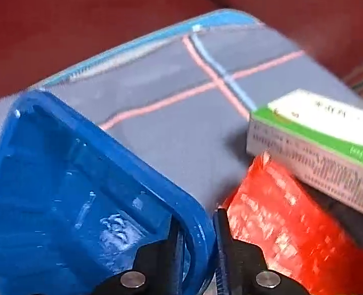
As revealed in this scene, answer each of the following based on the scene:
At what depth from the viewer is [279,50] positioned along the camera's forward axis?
0.333m

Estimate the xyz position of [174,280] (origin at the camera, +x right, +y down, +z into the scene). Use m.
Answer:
(-0.002, 0.038, 0.083)

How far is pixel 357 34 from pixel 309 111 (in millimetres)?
436

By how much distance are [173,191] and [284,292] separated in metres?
0.053

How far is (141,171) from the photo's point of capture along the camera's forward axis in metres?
0.117

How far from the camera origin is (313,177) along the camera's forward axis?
199 millimetres

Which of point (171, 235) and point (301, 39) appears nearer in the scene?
point (171, 235)

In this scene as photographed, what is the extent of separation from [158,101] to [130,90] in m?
0.030

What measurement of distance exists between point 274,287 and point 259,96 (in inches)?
9.46

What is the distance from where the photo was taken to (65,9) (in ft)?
1.643

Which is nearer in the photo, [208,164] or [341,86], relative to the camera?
[208,164]

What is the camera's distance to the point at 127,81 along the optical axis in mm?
298

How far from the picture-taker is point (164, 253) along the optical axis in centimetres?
9.3

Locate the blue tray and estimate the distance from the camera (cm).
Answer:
[74,189], 19.6 cm

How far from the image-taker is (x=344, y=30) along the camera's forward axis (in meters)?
0.504

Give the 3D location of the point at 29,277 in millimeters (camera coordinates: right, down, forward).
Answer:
(-94, 79, 162)

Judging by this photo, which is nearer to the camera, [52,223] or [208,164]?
[52,223]

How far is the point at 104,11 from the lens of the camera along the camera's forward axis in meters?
0.498
